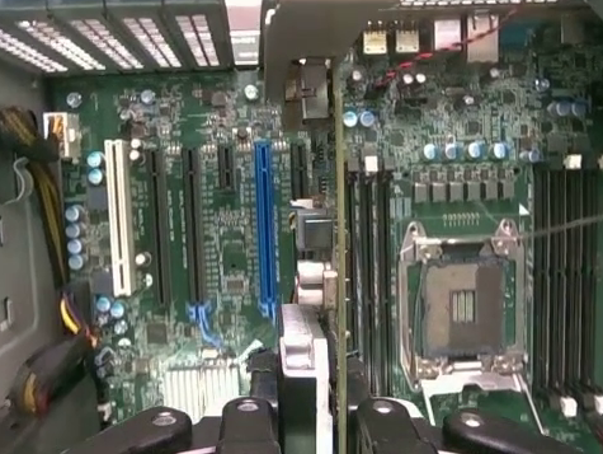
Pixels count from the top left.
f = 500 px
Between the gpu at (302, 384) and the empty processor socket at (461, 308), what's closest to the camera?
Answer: Between the gpu at (302, 384) and the empty processor socket at (461, 308), the one more in the foreground is the gpu.
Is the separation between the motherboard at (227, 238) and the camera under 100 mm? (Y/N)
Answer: N.
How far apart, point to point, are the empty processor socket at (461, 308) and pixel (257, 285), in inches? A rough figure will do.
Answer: Pixel (257, 285) lies at a distance from the empty processor socket at (461, 308) of about 5 in.
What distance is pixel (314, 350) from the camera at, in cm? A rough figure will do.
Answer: Pixel (314, 350) has a depth from the camera of 13 cm.
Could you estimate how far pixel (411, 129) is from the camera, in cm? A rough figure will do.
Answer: Pixel (411, 129) appears at a camera distance of 29 cm.
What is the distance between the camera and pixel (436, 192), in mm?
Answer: From where the picture was taken, pixel (436, 192) is about 292 mm away.
